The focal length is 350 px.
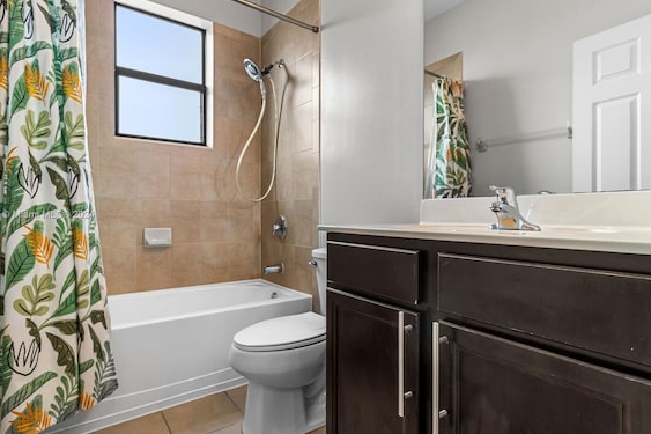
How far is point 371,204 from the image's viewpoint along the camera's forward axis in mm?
1766

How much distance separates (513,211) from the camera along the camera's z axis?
1006mm

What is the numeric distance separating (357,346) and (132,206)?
5.84ft

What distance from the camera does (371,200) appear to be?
176 centimetres

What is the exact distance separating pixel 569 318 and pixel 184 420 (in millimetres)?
1673

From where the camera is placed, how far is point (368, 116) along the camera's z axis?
69.1 inches

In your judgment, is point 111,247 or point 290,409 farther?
point 111,247

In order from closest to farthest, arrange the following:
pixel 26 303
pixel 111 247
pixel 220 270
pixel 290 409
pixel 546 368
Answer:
1. pixel 546 368
2. pixel 26 303
3. pixel 290 409
4. pixel 111 247
5. pixel 220 270

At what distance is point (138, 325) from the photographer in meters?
1.65

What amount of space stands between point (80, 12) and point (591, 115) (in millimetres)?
1875

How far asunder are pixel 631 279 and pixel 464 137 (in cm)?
90

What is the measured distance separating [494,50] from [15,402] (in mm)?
2025

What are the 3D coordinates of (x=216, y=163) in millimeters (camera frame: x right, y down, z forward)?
(-783, -382, 2508)

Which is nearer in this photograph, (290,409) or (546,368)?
(546,368)

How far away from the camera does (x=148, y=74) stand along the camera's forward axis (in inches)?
93.5

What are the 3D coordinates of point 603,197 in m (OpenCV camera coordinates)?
(0.76, -0.05, 0.99)

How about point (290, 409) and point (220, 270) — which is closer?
point (290, 409)

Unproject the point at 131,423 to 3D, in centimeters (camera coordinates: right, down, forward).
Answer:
(-90, 96, 162)

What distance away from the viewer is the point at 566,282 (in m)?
0.64

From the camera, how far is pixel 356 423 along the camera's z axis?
3.56 feet

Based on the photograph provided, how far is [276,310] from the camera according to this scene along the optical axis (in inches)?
81.7

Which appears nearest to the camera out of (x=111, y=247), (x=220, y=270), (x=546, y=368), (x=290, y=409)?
(x=546, y=368)

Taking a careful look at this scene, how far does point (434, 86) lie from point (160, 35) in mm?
2042
